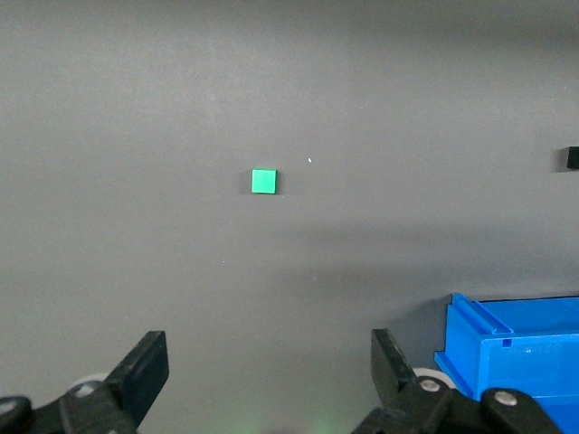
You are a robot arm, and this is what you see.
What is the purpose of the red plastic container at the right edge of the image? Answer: The container is blue, not red; its purpose is not evident.
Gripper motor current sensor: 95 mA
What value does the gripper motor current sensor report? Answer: The gripper motor current sensor reports 95 mA.
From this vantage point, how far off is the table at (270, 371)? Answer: 643 mm
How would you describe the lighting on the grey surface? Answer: The lighting is soft and somewhat uneven, with darker areas and faint shadows across the surface.
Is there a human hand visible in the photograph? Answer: No, none is visible.
